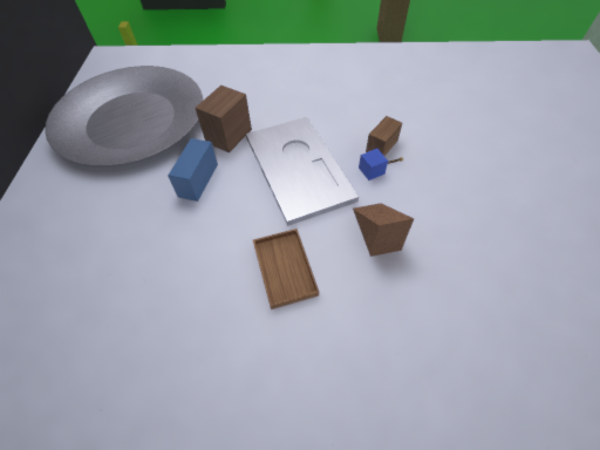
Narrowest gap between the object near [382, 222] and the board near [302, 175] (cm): 0.7
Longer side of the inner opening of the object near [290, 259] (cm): 8.6
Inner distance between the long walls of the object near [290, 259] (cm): 5.2
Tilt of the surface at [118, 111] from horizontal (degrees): 0
